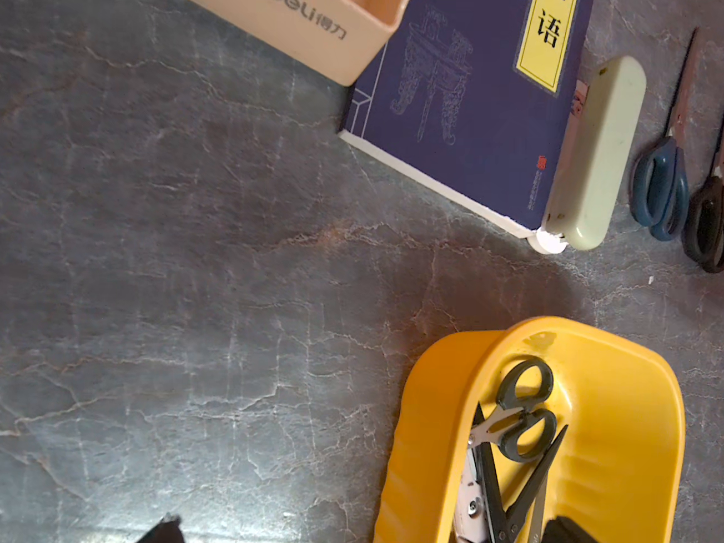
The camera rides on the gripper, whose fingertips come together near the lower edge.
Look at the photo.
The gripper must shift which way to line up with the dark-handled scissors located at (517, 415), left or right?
Right
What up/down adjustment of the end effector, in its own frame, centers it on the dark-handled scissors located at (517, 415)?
0.065 metres down
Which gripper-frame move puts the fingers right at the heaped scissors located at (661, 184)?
0.229 metres to the right, 0.050 metres up and 0.240 metres forward
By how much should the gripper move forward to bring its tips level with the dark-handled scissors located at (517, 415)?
0.124 metres
